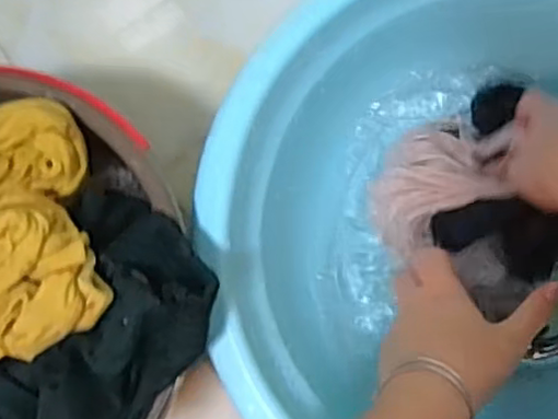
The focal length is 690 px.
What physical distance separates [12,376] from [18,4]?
36.4 centimetres

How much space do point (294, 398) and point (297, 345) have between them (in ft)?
0.145

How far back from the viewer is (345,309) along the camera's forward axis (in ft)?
1.791

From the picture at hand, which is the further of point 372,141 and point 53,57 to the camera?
point 53,57

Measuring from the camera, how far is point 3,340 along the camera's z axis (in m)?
0.388

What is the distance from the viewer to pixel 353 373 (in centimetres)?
50.5

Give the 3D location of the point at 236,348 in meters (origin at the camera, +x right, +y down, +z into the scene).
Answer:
(-0.022, 0.083, 0.434)

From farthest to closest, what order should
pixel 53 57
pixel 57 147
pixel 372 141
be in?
pixel 53 57 > pixel 372 141 > pixel 57 147

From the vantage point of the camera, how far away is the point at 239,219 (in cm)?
45.3

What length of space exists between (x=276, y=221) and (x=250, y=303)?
0.068 m

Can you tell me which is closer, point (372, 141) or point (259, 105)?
point (259, 105)

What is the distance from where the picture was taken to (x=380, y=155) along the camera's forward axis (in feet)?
1.821

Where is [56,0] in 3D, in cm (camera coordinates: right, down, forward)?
(-18.2, -17.9, 64.5)

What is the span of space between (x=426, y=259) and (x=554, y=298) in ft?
0.300

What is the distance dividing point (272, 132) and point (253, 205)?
0.049 meters

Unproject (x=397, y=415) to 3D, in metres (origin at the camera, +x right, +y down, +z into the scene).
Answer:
(0.066, 0.113, 0.376)

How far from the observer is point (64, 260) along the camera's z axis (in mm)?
391

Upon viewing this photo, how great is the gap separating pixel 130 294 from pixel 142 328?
1.9 cm

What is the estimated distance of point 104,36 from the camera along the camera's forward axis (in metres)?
0.644

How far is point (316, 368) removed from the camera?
481mm

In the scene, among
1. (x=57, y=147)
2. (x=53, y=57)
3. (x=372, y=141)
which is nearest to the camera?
(x=57, y=147)

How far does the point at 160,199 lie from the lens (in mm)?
429
